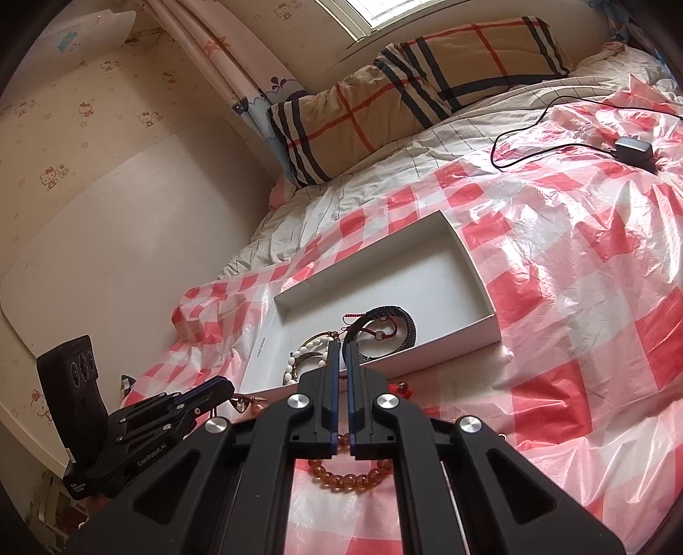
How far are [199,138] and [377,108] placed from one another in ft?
2.72

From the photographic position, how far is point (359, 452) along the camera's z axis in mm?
62

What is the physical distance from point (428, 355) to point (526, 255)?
135mm

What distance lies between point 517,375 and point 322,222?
0.61 m

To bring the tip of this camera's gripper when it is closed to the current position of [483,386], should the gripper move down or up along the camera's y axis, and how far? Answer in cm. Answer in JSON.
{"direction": "down", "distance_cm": 3.8}

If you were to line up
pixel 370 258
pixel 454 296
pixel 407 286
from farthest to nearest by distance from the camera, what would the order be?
pixel 370 258, pixel 407 286, pixel 454 296

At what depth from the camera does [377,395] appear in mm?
81

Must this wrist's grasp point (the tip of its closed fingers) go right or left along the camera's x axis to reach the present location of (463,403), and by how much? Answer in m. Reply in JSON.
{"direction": "right", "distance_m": 0.088}

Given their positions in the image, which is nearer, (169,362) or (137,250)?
(169,362)

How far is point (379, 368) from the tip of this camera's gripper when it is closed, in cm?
9.2

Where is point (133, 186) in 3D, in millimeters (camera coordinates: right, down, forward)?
(-772, -367, 684)

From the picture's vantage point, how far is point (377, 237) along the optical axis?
17.47 inches

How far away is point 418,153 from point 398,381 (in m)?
0.64

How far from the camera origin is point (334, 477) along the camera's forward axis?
0.17 m

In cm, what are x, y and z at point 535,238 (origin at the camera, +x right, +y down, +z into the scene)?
(18.8, -4.7, 20.4)

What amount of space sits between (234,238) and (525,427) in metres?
1.10

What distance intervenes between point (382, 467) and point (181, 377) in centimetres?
48.6

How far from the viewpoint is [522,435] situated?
11.9 cm

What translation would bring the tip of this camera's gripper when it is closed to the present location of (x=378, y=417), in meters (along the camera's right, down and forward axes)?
(0.010, 0.003, -0.058)

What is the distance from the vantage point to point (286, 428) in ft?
0.21

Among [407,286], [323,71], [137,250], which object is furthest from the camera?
[323,71]

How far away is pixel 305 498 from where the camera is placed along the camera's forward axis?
16.1 centimetres

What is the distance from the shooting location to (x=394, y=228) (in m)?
0.42

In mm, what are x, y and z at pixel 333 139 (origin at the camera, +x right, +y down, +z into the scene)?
(-34, -519, 825)

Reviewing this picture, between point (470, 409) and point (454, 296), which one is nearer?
point (470, 409)

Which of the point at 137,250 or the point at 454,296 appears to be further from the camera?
the point at 137,250

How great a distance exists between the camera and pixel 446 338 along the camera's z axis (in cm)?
18.2
